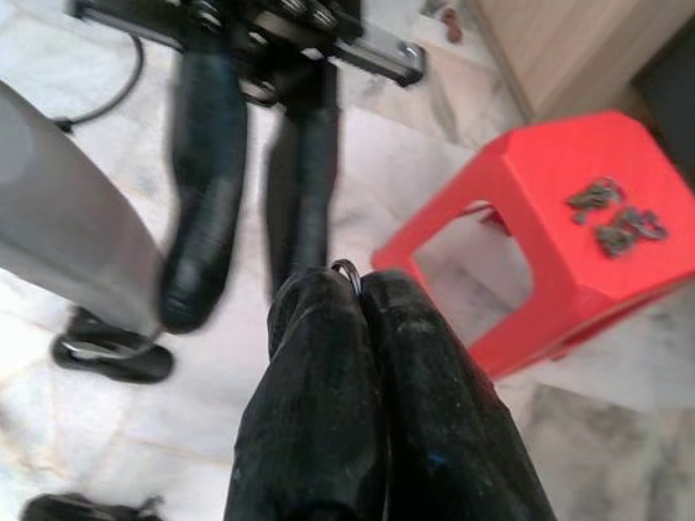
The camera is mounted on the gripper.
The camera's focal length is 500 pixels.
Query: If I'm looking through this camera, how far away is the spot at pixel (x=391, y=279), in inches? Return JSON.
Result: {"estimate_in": 3.3}
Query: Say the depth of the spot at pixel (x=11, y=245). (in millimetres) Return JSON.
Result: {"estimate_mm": 303}
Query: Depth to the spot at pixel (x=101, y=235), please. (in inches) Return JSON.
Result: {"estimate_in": 13.9}
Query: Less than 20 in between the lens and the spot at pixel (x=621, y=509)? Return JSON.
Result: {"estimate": false}
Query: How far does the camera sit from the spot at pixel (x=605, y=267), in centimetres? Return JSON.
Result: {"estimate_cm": 59.8}
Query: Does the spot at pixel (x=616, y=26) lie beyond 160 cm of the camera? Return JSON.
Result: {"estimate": false}
